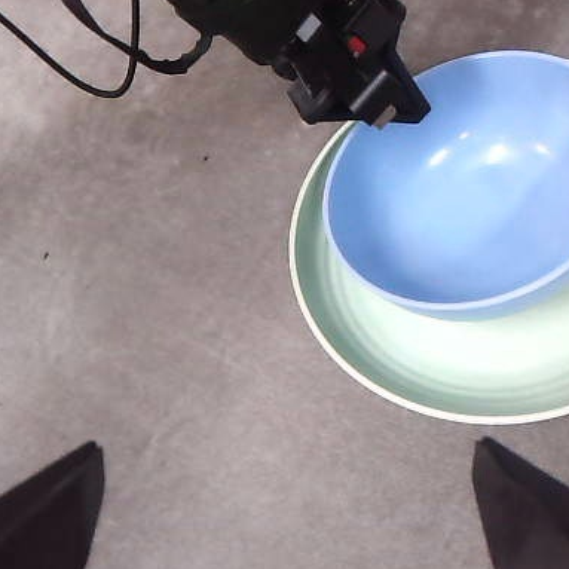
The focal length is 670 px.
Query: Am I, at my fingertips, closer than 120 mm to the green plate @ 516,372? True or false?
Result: false
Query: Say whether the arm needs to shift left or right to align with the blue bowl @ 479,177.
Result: Right.
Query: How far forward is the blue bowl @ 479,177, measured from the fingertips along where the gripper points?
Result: Approx. 252 mm.
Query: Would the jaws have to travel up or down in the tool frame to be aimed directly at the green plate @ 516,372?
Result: Down.
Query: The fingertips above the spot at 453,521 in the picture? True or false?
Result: True.
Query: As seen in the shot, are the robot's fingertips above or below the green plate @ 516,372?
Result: Below.
